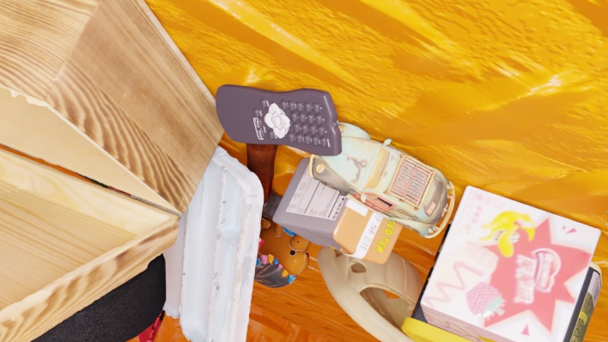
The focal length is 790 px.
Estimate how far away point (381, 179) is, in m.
0.515
